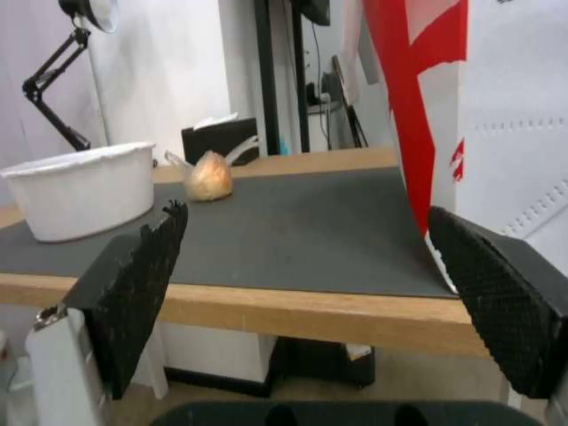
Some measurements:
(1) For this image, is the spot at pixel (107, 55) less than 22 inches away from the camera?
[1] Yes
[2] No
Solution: [2]
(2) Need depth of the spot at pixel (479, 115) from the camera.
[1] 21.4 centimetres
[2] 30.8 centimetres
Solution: [1]
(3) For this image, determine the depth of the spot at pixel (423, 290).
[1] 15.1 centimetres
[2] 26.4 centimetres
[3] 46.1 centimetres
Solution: [2]
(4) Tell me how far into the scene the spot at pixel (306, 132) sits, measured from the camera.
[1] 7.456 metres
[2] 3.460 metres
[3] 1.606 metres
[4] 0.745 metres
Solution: [3]
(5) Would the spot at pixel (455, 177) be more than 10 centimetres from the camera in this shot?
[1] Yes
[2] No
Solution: [1]
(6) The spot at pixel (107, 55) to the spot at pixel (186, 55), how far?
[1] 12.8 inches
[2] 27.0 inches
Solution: [1]
